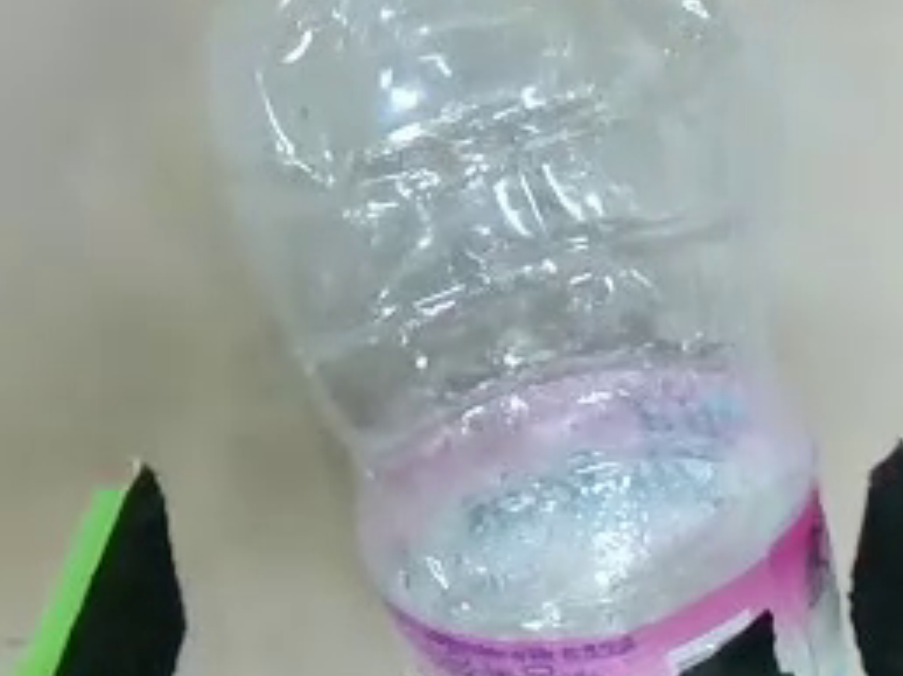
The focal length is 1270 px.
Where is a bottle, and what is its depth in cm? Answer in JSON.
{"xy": [530, 334], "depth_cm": 11.7}
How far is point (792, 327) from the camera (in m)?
0.177
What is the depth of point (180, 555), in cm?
16.6
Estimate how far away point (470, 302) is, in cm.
11.6
